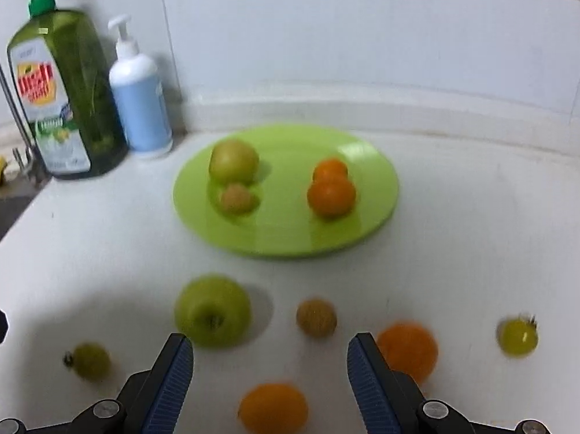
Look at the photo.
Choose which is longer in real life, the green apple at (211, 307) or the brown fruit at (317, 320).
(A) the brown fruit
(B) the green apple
(B) the green apple
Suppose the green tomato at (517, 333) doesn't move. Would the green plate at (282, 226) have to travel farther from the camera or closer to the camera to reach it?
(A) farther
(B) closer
(B) closer
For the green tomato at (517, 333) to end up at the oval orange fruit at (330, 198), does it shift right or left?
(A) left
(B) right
(A) left
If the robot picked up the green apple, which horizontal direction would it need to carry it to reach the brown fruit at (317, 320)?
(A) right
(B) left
(A) right
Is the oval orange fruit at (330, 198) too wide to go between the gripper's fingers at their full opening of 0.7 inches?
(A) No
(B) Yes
(B) Yes
